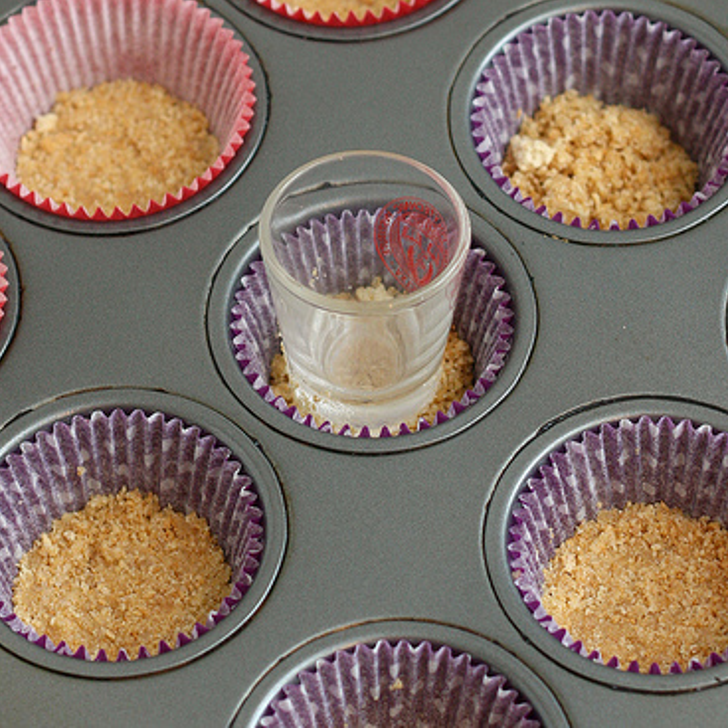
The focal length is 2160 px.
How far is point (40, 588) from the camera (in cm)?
50.2
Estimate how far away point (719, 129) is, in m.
0.560
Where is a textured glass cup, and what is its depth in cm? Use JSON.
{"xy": [364, 281], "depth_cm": 54.7}
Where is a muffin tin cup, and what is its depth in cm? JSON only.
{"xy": [679, 481], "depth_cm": 51.3}
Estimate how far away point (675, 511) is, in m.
0.518
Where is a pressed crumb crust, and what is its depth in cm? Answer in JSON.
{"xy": [651, 586], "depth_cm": 50.1}
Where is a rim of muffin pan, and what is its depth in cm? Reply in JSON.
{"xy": [673, 412], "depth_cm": 50.4}
